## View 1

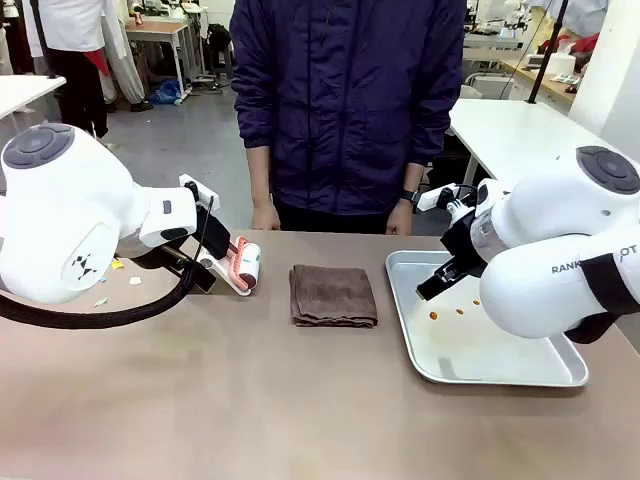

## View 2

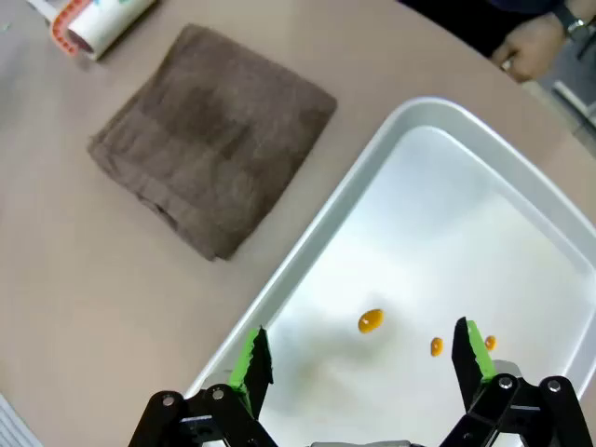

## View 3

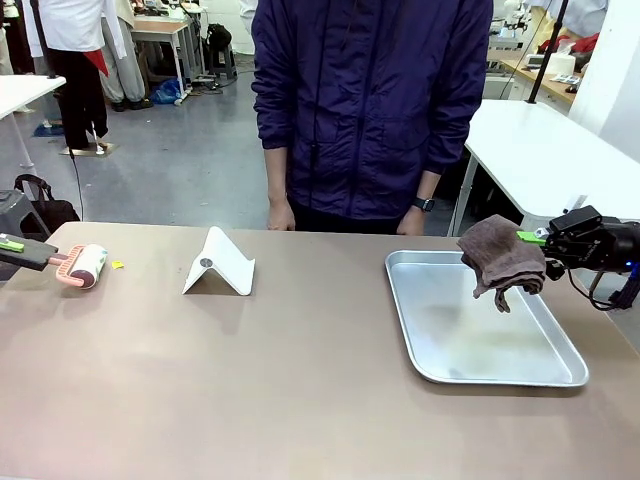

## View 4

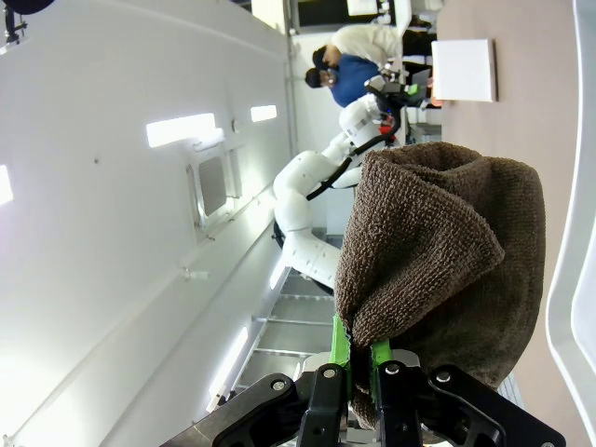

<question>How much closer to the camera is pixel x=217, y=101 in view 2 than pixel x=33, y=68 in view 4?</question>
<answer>37.8 inches.</answer>
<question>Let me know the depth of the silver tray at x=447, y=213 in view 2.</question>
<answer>9.8 inches.</answer>
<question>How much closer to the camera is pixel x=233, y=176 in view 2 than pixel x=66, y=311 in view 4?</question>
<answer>49.9 inches.</answer>
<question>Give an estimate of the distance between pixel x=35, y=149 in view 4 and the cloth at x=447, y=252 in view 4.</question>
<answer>73.6 inches.</answer>
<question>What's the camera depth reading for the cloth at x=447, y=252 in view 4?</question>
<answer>4.0 inches.</answer>
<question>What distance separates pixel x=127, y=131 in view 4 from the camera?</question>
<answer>78.7 inches.</answer>
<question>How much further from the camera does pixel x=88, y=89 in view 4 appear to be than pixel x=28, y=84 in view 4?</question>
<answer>16.7 inches.</answer>
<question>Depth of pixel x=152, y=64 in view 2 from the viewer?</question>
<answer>11.0 inches.</answer>
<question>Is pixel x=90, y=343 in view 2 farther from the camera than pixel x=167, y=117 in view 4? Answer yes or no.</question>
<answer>No.</answer>
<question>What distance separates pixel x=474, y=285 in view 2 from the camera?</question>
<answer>9.5 inches.</answer>
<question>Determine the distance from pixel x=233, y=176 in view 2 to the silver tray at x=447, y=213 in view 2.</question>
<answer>6.7 inches.</answer>
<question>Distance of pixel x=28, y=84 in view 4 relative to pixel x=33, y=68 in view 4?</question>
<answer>3.8 inches.</answer>
